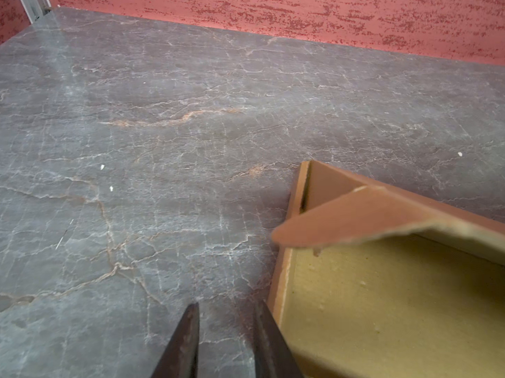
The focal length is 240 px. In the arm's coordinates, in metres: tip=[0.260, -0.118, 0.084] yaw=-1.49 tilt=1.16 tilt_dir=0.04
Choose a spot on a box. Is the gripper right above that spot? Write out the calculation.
Box: at (414, 299)
Where the gripper would land: (211, 345)
Error right in the picture ~ 0.154 m
Error up in the picture ~ 0.028 m
Picture right, in the arm's axes = (cos(yaw), sin(yaw)) = (cos(-1.49), sin(-1.49)) = (0.081, -0.997)
Picture up, in the arm's axes = (-sin(yaw), cos(yaw)) = (0.997, 0.081)
Move = error right * picture right + error up * picture up = 0.154 * (0.081, -0.997) + 0.028 * (0.997, 0.081) = (0.040, -0.151) m
Target = tip + move = (0.260, -0.118) + (0.040, -0.151) = (0.300, -0.269) m
Distance to move = sqrt(0.040**2 + (-0.151)**2) = 0.156 m
Lined up (within 0.02 m)? 0.156 >= 0.02, so no
